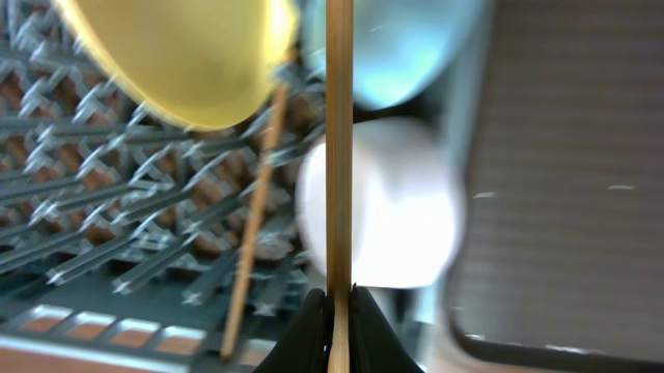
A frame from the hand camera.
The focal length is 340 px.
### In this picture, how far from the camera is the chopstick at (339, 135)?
7.7 centimeters.

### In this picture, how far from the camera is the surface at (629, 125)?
27.1 centimeters.

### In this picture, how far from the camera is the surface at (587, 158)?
27.8 centimeters.

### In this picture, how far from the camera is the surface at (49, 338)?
26.8 centimeters.

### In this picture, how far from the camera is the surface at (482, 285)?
30.7 centimeters.

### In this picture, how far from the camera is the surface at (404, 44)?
17.4 centimeters.

